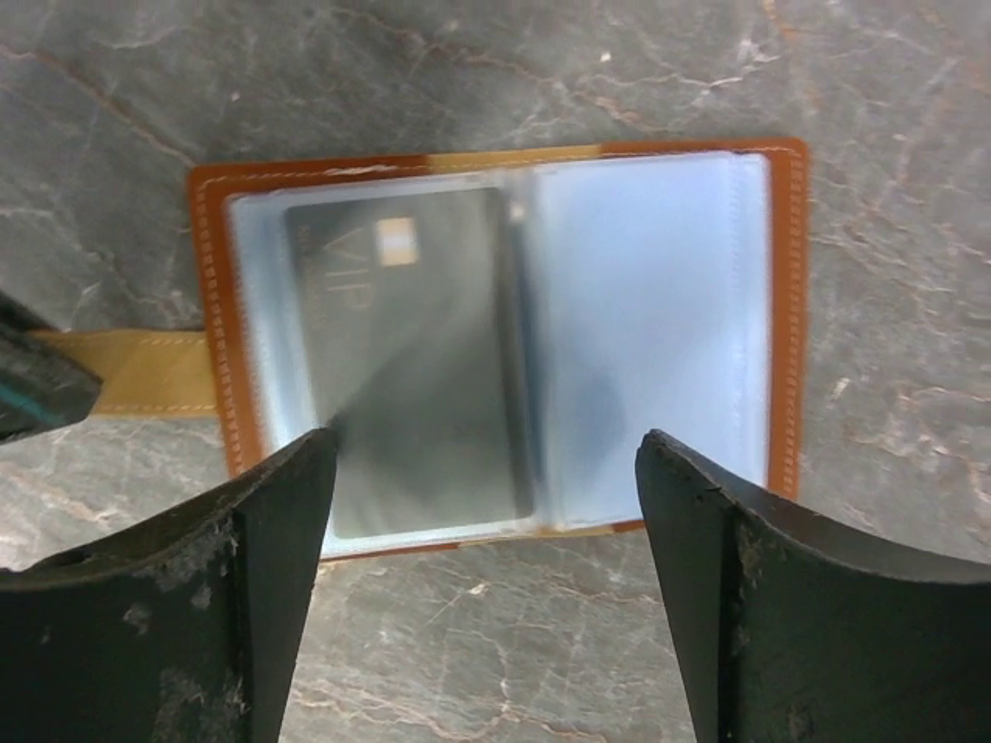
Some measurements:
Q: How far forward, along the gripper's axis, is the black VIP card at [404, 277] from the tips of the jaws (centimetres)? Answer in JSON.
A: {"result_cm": 3.3}
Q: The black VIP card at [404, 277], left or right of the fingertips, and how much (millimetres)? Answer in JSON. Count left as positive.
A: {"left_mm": 19}
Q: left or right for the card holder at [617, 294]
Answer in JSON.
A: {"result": "right"}
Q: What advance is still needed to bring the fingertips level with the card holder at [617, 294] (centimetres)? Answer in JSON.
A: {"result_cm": 3.4}
